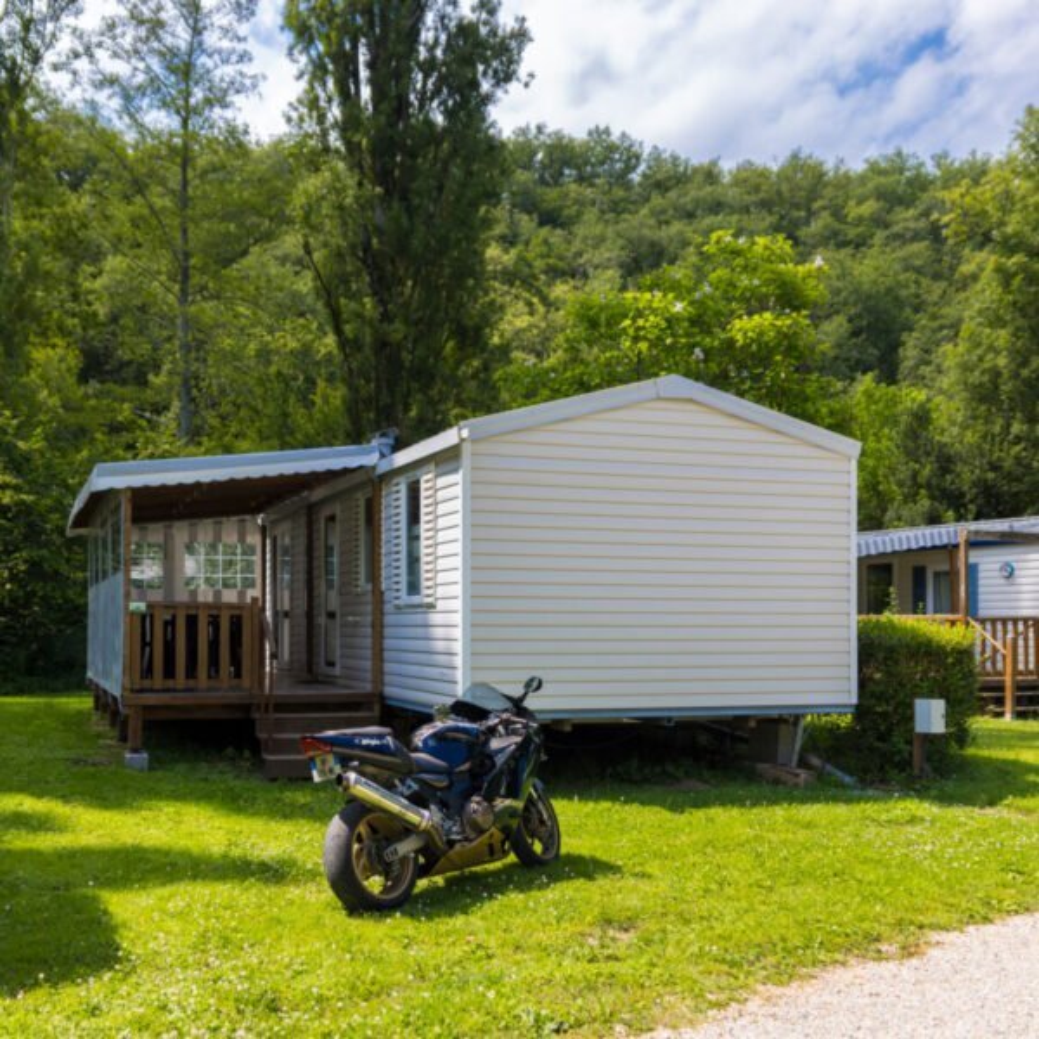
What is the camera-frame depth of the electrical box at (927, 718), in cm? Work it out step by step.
Opposite edges: (929, 698), (929, 735)
True span across the line of sight ≈ 32.4 cm
Span in the image = 735 - 698 = 37 px
Focal length ≈ 1230 px
Depth = focal length × true span / span in the image = 1230 × 32.4 / 37 = 1077.1 cm
